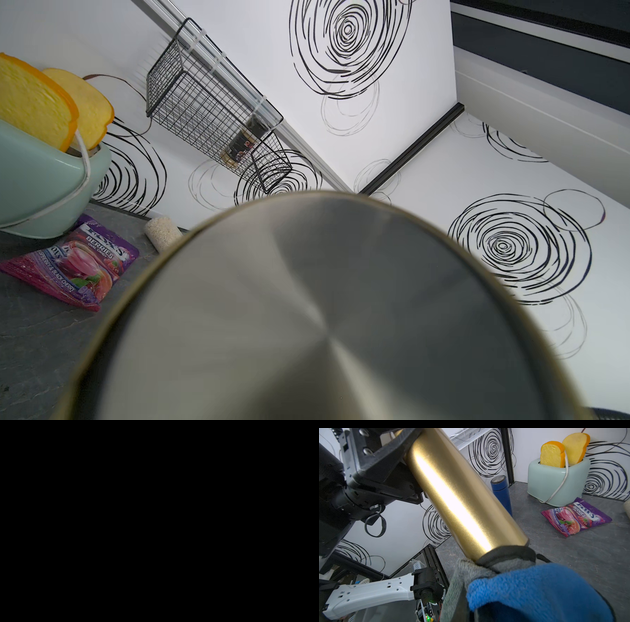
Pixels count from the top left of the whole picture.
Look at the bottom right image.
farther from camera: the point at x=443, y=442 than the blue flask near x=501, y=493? Nope.
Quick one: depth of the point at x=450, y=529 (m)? About 0.111 m.
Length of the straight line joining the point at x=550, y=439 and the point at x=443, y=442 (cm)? About 63.5 cm.
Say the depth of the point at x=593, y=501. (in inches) About 18.0 in.
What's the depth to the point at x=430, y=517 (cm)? About 62.4 cm.
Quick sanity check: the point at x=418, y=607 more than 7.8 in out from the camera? Yep.
